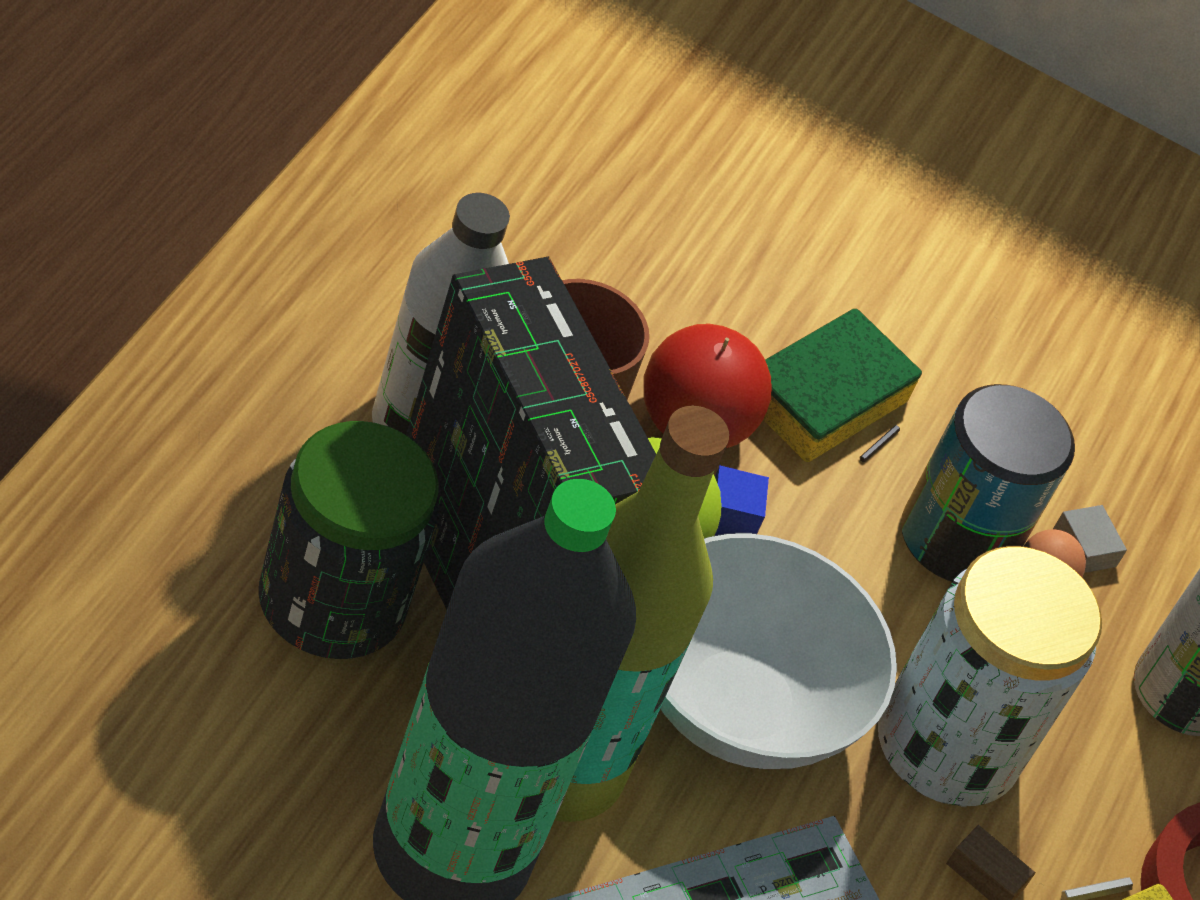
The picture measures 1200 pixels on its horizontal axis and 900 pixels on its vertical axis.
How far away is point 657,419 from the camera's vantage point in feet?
5.716

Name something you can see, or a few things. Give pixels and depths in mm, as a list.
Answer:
- block [1093,536]: 1778 mm

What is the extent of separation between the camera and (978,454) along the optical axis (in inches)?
65.93

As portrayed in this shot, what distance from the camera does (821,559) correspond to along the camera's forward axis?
166.6cm

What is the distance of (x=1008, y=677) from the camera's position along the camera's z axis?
155.4cm

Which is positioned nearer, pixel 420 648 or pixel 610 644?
pixel 610 644

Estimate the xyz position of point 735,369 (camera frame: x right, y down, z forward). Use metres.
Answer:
(0.081, -0.048, 1.724)

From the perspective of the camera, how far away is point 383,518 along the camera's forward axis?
5.035 feet

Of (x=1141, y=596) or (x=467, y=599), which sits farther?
(x=1141, y=596)

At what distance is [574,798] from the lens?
61.70 inches

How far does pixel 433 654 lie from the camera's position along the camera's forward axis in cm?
142.1

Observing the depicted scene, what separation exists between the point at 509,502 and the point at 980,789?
1.059ft

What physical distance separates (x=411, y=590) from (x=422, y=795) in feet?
0.543

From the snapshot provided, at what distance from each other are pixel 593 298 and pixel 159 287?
3.958 ft

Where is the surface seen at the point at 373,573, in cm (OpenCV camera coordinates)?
(-12.1, 6.6, 154.8)

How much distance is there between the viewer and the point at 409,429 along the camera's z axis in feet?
5.409

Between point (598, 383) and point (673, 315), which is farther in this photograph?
point (673, 315)

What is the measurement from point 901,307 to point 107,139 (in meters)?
1.309
